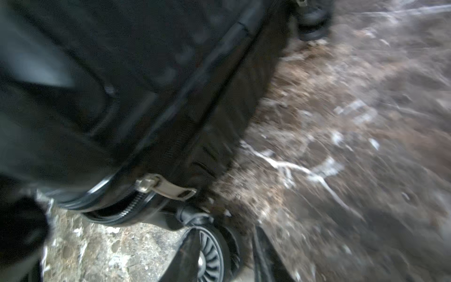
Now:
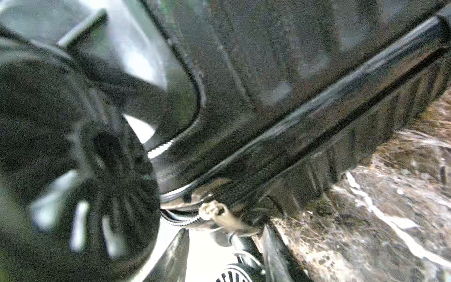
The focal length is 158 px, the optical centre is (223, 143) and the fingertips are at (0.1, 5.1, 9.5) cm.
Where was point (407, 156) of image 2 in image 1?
[264, 114]
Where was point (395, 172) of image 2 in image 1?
[260, 126]
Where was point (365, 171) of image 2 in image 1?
[246, 131]
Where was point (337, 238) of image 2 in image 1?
[240, 179]
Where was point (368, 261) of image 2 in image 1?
[256, 183]
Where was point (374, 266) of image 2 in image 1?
[259, 184]
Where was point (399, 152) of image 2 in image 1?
[260, 114]
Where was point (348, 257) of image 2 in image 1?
[247, 187]
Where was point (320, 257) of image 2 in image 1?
[234, 196]
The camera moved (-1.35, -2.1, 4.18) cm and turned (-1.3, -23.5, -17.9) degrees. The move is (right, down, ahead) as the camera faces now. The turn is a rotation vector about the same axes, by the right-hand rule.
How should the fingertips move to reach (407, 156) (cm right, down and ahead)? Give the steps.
Same point in image 1: (264, 114)
Lens distortion: small
Without the rotation = (264, 114) rotated by (1.3, 23.5, 17.9) degrees = (356, 132)
Parallax in x = 356 - 407 = -51 px
Pixels from centre = 356 - 223 = 133 px
Depth = (focal length * move right - pixels from centre * move ahead) / parallax = (158 * (-1.35) - 133 * 4.18) / (-51) = (-213.3 - 555.94) / (-51) = -769.24 / (-51) = 15.1 cm
Right of the camera ~ 17.7 cm
Down from the camera ~ 1.1 cm
Offset = (right, down, depth) - fingertips = (17.7, 1.1, 15.1) - (0.1, 5.1, 9.5) = (17.6, -4.0, 5.6) cm
Between the fingers? no
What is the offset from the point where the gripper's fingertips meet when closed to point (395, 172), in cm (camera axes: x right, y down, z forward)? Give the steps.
Same point in image 1: (260, 126)
Lens distortion: small
Without the rotation = (260, 126) rotated by (1.3, 23.5, 17.9) degrees = (345, 145)
Parallax in x = 345 - 395 = -50 px
Pixels from centre = 345 - 223 = 122 px
Depth = (focal length * move right - pixels from centre * move ahead) / parallax = (158 * (-1.35) - 122 * 4.18) / (-50) = (-213.3 - 509.96) / (-50) = -723.26 / (-50) = 14.5 cm
Right of the camera ~ 15.9 cm
Down from the camera ~ 2.5 cm
Offset = (right, down, depth) - fingertips = (15.9, 2.5, 14.5) - (0.1, 5.1, 9.5) = (15.8, -2.6, 5.0) cm
Between the fingers? no
